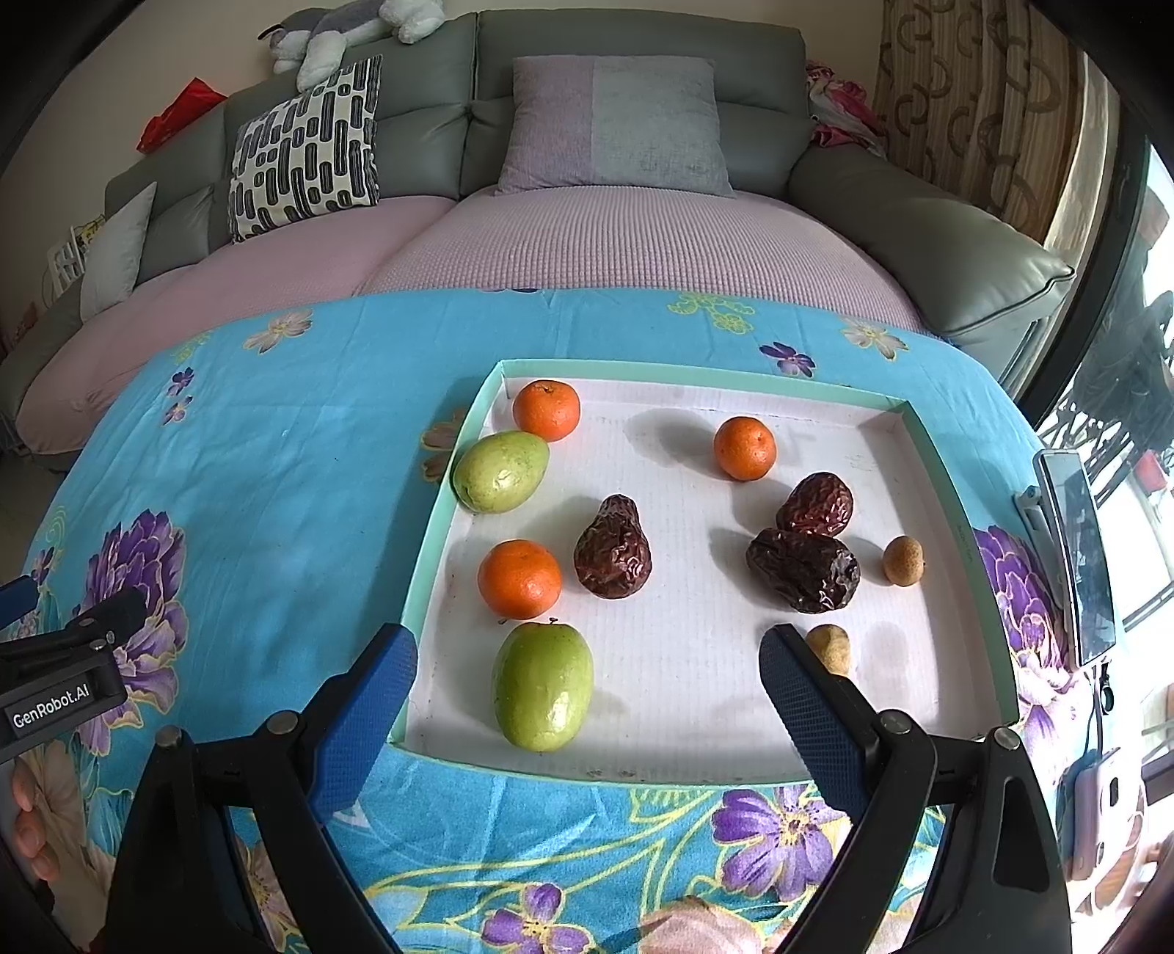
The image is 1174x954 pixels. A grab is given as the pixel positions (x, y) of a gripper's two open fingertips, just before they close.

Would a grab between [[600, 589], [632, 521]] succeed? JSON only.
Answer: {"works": false, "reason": "too_narrow"}

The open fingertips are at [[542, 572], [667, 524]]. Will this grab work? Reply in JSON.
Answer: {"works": true}

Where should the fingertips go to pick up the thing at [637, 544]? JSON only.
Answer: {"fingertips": [[550, 557], [663, 548]]}

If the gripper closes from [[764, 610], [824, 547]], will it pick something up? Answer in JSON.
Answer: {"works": true}

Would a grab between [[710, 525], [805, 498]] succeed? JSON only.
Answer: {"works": false, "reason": "misses"}

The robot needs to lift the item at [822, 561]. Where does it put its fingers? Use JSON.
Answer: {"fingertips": [[726, 554], [860, 596]]}

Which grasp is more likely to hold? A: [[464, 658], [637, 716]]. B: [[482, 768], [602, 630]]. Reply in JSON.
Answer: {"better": "A", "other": "blocked"}

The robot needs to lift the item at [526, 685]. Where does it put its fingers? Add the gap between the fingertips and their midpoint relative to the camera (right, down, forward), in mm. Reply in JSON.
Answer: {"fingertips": [[474, 689], [619, 694]], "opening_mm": 59, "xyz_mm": [-15, 75, 168]}

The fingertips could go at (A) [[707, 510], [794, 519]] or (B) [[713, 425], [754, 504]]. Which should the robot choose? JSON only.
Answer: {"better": "B", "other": "misses"}

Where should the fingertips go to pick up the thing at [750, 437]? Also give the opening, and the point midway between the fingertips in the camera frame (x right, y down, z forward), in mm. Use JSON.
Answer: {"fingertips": [[694, 443], [787, 480]], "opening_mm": 58, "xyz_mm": [89, -25, 244]}

